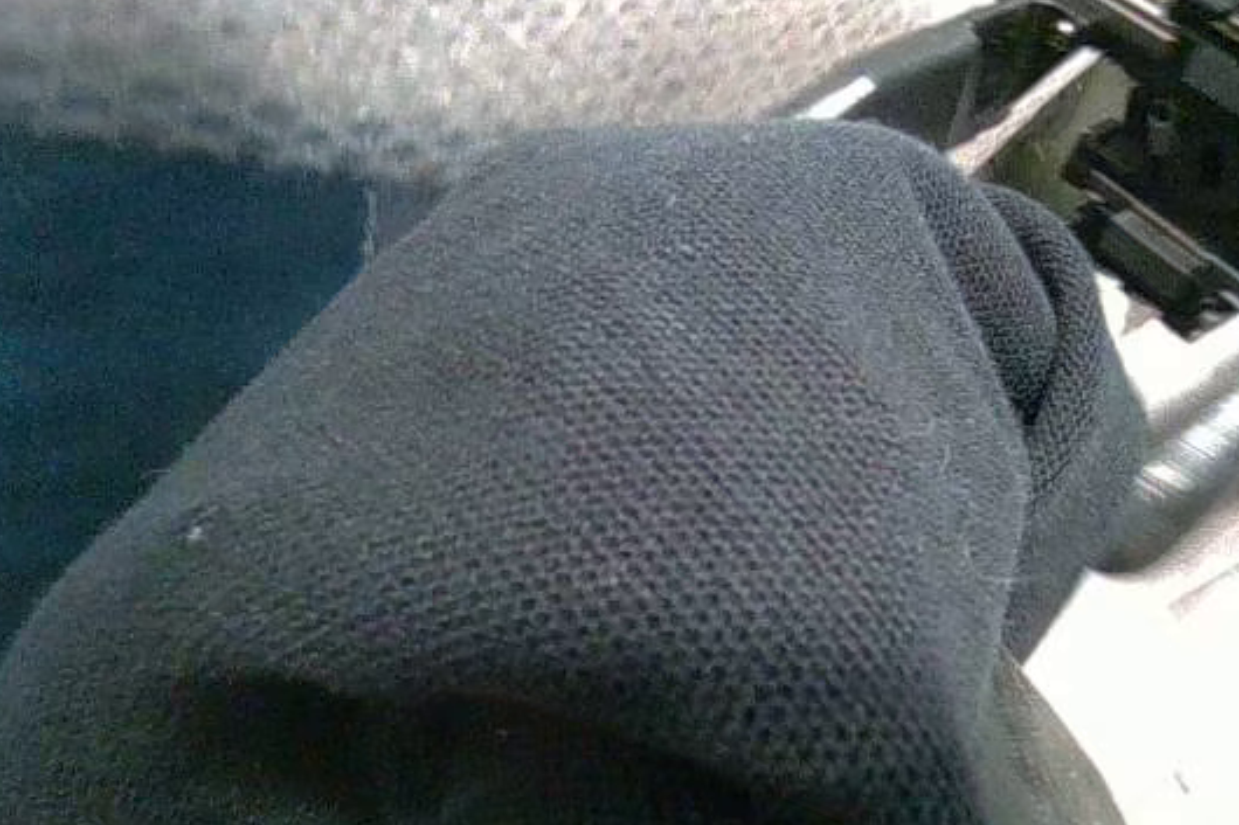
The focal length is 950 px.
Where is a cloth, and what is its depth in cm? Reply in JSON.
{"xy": [646, 555], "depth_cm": 5.5}
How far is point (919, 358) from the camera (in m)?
0.073
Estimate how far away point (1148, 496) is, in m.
0.107
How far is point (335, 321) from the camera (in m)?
0.077
